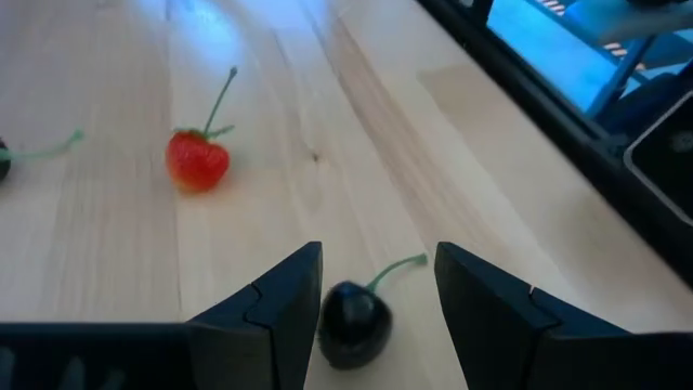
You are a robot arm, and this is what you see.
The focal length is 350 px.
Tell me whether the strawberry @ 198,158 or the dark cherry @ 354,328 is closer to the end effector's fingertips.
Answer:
the dark cherry
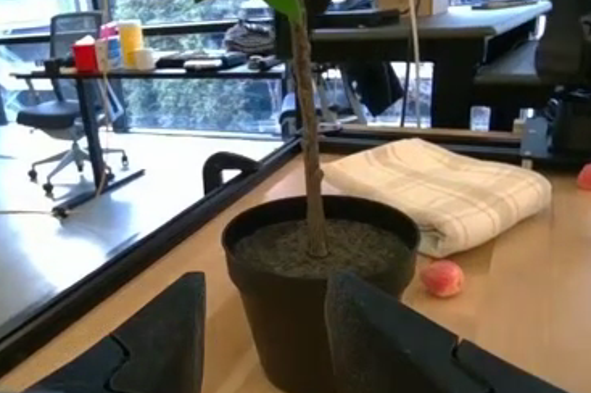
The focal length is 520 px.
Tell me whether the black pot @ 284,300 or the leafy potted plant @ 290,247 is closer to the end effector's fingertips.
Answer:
the black pot
